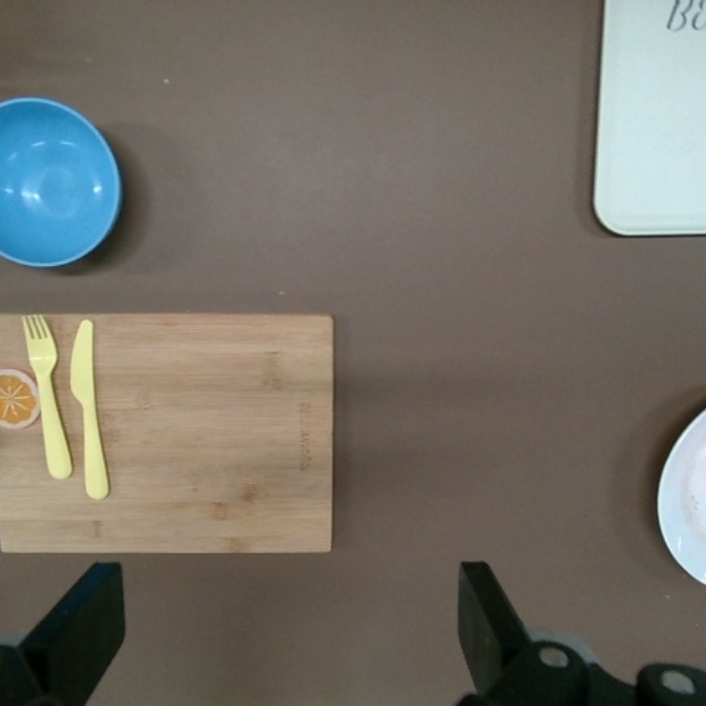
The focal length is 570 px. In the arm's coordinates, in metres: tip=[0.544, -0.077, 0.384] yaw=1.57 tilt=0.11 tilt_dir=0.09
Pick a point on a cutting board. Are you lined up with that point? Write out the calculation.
Cutting board: at (162, 431)
Spot straight below the gripper: (312, 345)
Error right in the picture ≈ -0.146 m
Error up in the picture ≈ -0.080 m
Picture right, in the arm's axes = (cos(yaw), sin(yaw)) = (cos(1.57), sin(1.57)) = (0.001, 1.000)
Picture up, in the arm's axes = (-sin(yaw), cos(yaw)) = (-1.000, 0.001)
Move = error right × picture right + error up × picture up = -0.146 × (0.001, 1.000) + (-0.080) × (-1.000, 0.001) = (0.080, -0.146) m
Goal = tip + move = (0.544, -0.077) + (0.080, -0.146) = (0.624, -0.223) m
Distance to move = √(0.080² + (-0.146)²) = 0.166 m
Lined up (within 0.02 m)? 0.166 ≥ 0.02, so no
